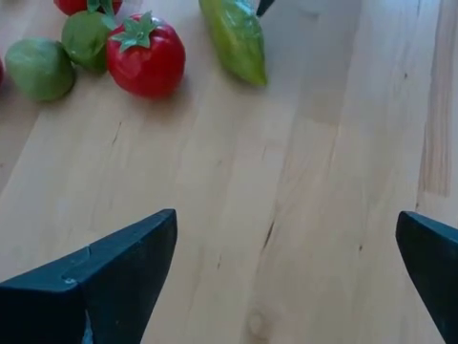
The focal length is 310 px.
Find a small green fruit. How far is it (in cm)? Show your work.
Pixel: (38, 65)
Edge pixels: (14, 82), (67, 55)
Apparent span = √((67 - 14)² + (82 - 55)²) = 59 px
Real span ≈ 4.8 cm
Distance from the camera = focal length × real span / apparent span = 310 × 4.8 / 59 = 25.2 cm
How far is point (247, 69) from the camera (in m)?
0.294
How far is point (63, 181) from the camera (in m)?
0.276
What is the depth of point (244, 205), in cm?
28.9
